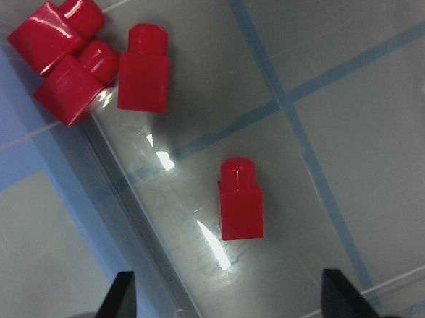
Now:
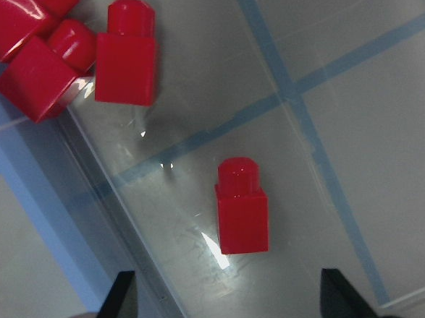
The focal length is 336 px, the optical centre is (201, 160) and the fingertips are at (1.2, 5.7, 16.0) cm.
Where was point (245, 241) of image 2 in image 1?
[243, 228]
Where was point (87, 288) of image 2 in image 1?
[109, 268]
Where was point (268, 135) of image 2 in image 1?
[264, 138]
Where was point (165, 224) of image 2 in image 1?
[174, 215]
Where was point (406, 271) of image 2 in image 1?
[387, 259]
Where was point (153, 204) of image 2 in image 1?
[164, 198]
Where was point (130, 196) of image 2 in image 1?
[144, 191]
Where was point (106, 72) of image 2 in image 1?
[127, 85]
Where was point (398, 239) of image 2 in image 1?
[379, 231]
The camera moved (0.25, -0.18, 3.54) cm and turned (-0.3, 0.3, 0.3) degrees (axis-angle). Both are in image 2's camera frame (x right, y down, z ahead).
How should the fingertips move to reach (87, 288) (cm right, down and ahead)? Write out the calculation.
In image 1: (109, 268)
Lens distortion: small
Without the rotation = (109, 268) rotated by (0.3, -0.3, -0.3) degrees = (108, 267)
Disparity in x = 108 - 87 = 21 px
Pixels from centre = 108 - 201 = -93 px
Depth = (focal length * move right - pixels from centre * move ahead) / disparity = (336 * 0.25 - (-93) * 3.54) / 21 = (84 - (-329.22)) / 21 = 413.22 / 21 = 19.7 cm
Right of the camera = (x - centre x) * depth / focal length = (87 - 201) * 19.7 / 336 = -6.7 cm
Down from the camera = (y - centre y) * depth / focal length = (288 - 160) * 19.7 / 336 = 7.5 cm
From the fingertips = (right, down, depth) - fingertips = (-6.7, 7.5, 19.7) - (1.2, 5.7, 16.0) = (-7.9, 1.8, 3.7) cm
Would the fingertips close on that exact spot? no
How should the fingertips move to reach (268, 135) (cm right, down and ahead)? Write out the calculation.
In image 1: (264, 138)
Lens distortion: small
Without the rotation = (264, 138) rotated by (0.3, -0.3, -0.3) degrees = (262, 136)
Disparity in x = 262 - 268 = -6 px, too small to triangulate
Estimated depth ≈ 23.3 cm
Right of the camera = (x - centre x) * depth / focal length = (268 - 201) * 23.3 / 336 = 4.6 cm
Down from the camera = (y - centre y) * depth / focal length = (135 - 160) * 23.3 / 336 = -1.7 cm
From the fingertips = (right, down, depth) - fingertips = (4.6, -1.7, 23.3) - (1.2, 5.7, 16.0) = (3.4, -7.4, 7.3) cm
Would the fingertips close on that exact spot? no
